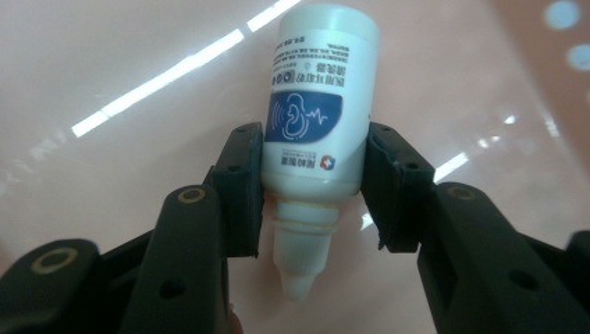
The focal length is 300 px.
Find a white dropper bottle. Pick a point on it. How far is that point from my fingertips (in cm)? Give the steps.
Where the fingertips would meet: pixel (308, 154), depth: about 10.8 cm
White dropper bottle: pixel (324, 66), depth: about 8.0 cm
Forward = object depth - fingertip depth = 8.0 - 10.8 = -2.8 cm
Right of the fingertips: about 0.3 cm
Down from the fingertips: about -2.2 cm
Distance = sqrt(forward^2 + right^2 + down^2) = sqrt((-2.8)^2 + 0.3^2 + (-2.2)^2) = 3.6 cm
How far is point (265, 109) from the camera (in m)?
0.110
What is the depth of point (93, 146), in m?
0.108
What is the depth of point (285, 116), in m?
0.087
